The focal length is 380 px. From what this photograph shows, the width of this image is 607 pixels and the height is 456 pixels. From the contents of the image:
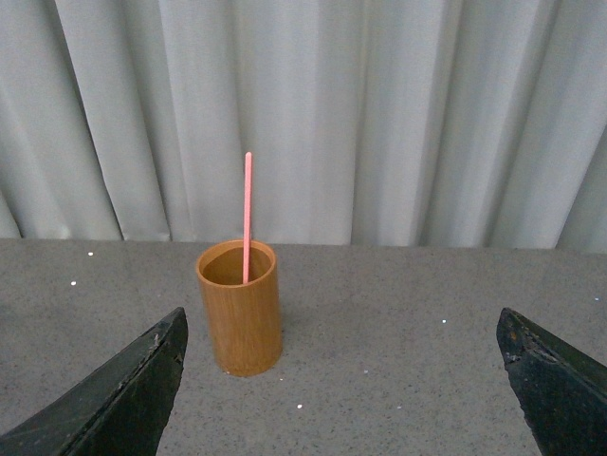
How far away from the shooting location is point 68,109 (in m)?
0.544

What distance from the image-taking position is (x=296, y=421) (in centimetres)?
37.5

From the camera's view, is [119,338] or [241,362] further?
[119,338]

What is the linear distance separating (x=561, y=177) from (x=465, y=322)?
0.308 meters

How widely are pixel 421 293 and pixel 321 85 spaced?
0.322m

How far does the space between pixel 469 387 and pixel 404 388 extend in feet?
0.231

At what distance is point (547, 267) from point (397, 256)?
237 millimetres

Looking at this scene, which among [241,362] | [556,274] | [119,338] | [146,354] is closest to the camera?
[146,354]

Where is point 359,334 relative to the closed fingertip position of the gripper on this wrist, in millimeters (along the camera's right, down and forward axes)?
(63, 106, 373)

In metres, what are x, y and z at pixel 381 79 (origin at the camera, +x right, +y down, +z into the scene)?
(0.114, -0.223, 0.548)

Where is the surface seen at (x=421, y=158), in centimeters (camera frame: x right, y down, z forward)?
(17.9, -11.3, 57.2)

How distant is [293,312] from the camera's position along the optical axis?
0.509 metres

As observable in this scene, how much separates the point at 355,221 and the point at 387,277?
0.429 feet

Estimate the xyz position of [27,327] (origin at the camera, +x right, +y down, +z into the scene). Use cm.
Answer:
(-35.8, 12.3, 48.5)

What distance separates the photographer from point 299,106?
0.538 metres

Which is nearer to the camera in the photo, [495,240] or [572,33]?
[572,33]

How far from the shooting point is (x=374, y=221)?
670 millimetres

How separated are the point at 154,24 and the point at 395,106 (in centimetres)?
35.4

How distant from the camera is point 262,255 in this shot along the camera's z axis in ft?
1.360

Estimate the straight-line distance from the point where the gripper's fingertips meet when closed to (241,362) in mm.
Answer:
338

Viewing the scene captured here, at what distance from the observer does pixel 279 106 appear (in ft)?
1.804

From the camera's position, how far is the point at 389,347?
457mm

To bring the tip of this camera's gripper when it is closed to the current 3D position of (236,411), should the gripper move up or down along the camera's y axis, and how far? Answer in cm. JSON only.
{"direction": "down", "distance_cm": 16.1}

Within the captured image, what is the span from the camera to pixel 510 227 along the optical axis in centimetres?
68.1

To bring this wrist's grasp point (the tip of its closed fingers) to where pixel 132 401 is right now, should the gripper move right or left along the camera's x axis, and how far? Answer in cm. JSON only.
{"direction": "left", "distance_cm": 4.1}

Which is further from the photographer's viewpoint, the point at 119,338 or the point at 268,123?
the point at 268,123

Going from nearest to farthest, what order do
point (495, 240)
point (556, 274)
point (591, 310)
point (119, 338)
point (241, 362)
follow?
point (241, 362)
point (119, 338)
point (591, 310)
point (556, 274)
point (495, 240)
